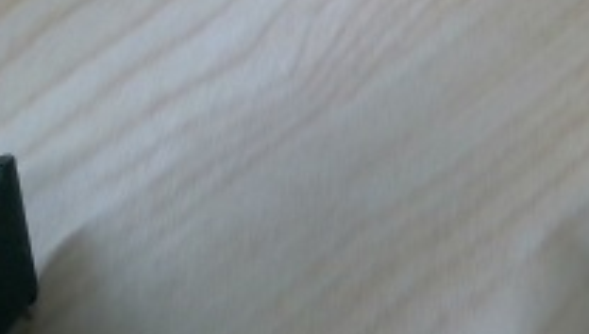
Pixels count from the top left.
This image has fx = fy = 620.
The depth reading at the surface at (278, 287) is 94 mm.
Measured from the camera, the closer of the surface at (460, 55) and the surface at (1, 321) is the surface at (1, 321).
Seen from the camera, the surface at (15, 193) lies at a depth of 80 mm.
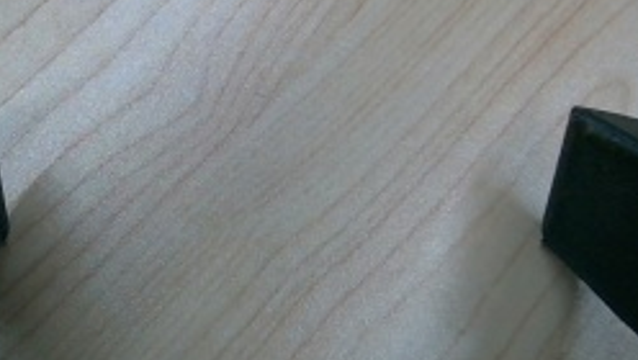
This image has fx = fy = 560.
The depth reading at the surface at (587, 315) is 99 mm.
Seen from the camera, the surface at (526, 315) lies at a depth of 98 mm.
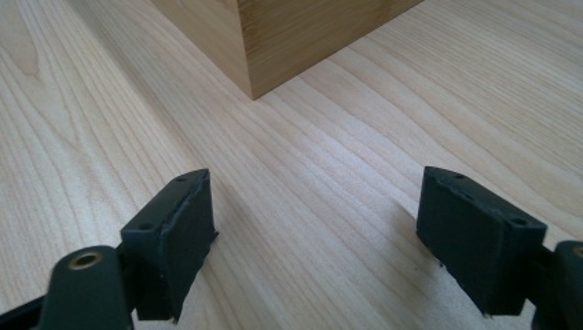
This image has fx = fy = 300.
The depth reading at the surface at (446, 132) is 123 mm.
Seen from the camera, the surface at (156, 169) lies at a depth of 115 mm.
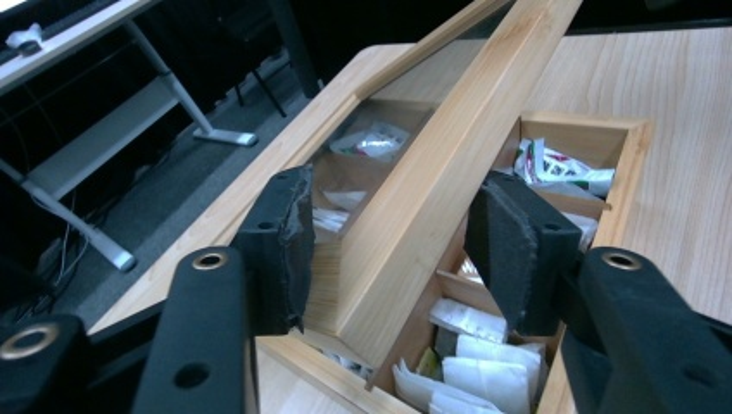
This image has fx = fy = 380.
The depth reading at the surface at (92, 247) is 1693 mm.
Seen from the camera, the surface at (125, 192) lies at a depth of 1946 mm.
